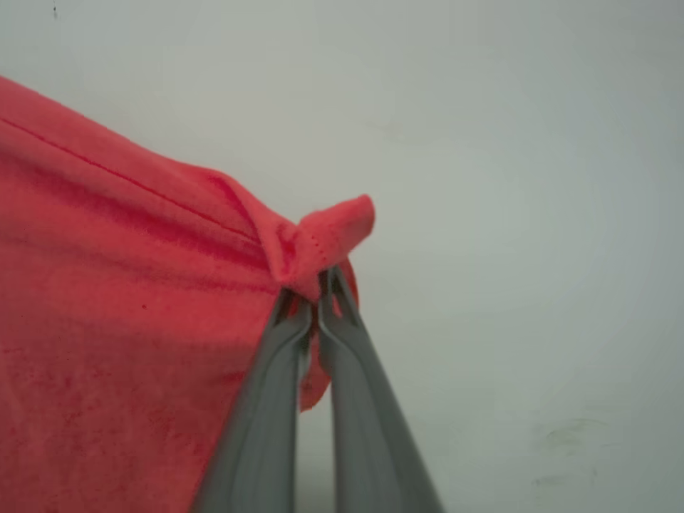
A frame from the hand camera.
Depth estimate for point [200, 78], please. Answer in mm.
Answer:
341 mm.
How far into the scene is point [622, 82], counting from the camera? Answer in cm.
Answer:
34.2 cm.
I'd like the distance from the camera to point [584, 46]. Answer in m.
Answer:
0.340 m.
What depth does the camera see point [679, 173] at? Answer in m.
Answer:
0.352 m.
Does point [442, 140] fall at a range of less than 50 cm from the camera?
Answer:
Yes.
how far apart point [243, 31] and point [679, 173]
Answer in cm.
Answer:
44.8 cm.
